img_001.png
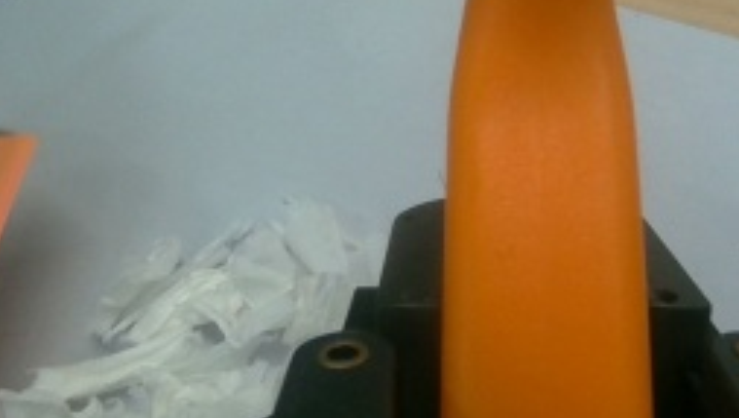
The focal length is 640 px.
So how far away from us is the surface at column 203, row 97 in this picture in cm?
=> Estimated at 32.1 cm.
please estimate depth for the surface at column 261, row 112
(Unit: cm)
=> The camera is 30.2 cm from the surface at column 261, row 112.
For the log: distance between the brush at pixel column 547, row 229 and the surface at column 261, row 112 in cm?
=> Around 24.7 cm.
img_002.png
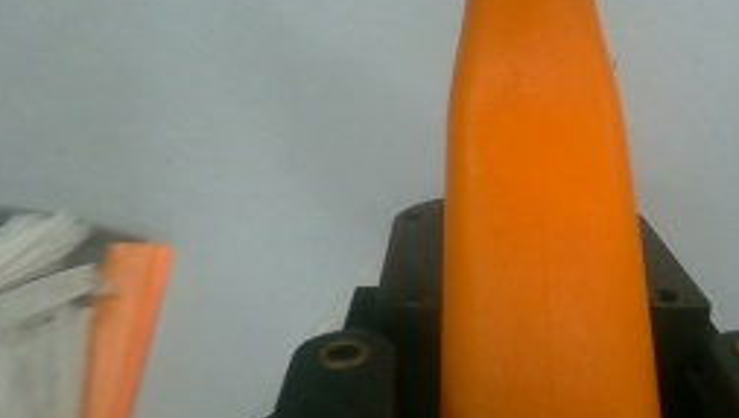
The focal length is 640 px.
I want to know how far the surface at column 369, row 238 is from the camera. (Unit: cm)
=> Approximately 17.7 cm.
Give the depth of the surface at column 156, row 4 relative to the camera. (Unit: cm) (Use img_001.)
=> Looks like 39.0 cm.
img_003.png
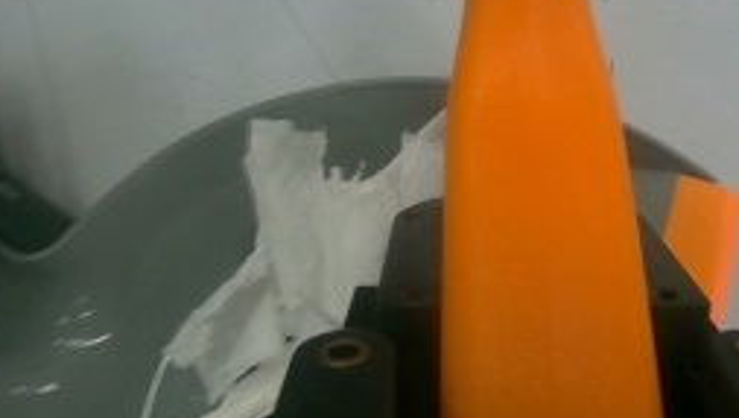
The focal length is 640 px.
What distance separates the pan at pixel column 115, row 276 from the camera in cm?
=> About 19.8 cm.
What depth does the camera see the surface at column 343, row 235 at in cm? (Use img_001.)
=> About 23.7 cm from the camera.
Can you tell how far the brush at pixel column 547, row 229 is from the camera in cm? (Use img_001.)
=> It's about 7.0 cm away.
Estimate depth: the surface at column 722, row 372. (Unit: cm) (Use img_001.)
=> 6.5 cm from the camera.
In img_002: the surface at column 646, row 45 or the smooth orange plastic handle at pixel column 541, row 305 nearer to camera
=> the smooth orange plastic handle at pixel column 541, row 305
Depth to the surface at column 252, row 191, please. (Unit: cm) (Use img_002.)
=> The surface at column 252, row 191 sits about 19.5 cm away.
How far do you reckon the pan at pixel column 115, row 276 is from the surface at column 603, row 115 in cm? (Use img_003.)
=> Best guess: 16.1 cm.
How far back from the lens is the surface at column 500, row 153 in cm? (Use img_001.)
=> Somewhere near 7.4 cm.
